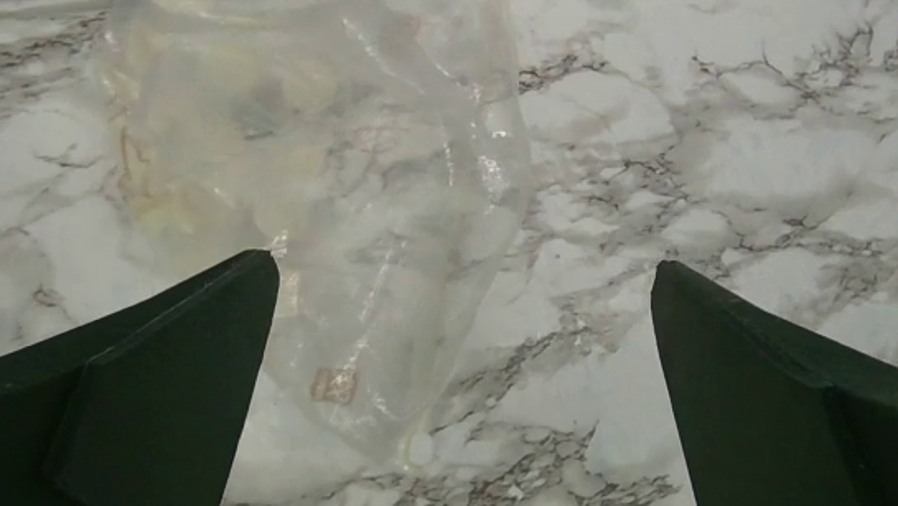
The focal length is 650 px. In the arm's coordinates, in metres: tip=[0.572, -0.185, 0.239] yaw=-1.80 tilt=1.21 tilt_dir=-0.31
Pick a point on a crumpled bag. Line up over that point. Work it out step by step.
Crumpled bag: pixel (318, 157)
Spot straight below the gripper: (396, 353)
Error right in the image ≈ -0.047 m
Error up in the image ≈ 0.106 m
Image right, in the arm's axes = (cos(yaw), sin(yaw)) = (cos(-1.80), sin(-1.80)) = (-0.227, -0.974)
Image up, in the arm's axes = (-sin(yaw), cos(yaw)) = (0.974, -0.227)
Move = error right × image right + error up × image up = -0.047 × (-0.227, -0.974) + 0.106 × (0.974, -0.227) = (0.114, 0.022) m
Goal = tip + move = (0.572, -0.185) + (0.114, 0.022) = (0.686, -0.163) m
Length of the move = √(0.114² + 0.022²) = 0.116 m
Lined up before the move (within 0.02 m)? 0.116 ≥ 0.02, so no
